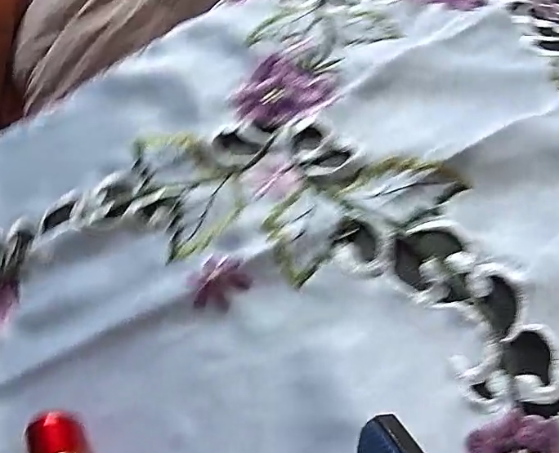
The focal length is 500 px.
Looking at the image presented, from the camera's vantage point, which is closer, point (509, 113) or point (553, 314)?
point (553, 314)

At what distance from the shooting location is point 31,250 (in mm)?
257

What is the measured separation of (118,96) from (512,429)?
29.8cm

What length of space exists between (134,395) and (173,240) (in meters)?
0.078

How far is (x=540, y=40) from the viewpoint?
0.266 m

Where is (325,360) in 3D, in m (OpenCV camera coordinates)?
(0.019, 0.050, 0.187)

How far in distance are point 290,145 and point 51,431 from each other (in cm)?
17.7

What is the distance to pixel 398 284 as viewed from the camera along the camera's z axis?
0.654 ft

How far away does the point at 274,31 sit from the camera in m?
0.320

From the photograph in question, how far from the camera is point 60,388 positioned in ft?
0.665

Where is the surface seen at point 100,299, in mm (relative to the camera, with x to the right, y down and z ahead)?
(-85, 35, 228)

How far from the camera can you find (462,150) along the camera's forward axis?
0.231 meters

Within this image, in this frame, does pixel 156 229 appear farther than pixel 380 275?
Yes

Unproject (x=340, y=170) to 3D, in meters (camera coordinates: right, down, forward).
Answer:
(0.030, -0.027, 0.241)

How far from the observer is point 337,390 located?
179 millimetres

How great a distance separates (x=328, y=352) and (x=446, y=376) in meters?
0.047

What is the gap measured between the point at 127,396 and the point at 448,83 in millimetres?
227

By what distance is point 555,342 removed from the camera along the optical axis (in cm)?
16.8

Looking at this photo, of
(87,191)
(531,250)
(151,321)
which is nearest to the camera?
(531,250)

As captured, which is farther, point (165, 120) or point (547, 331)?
point (165, 120)

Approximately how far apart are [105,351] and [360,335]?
112 millimetres

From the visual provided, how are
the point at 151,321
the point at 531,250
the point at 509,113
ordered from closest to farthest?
the point at 531,250
the point at 151,321
the point at 509,113

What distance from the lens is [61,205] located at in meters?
0.273
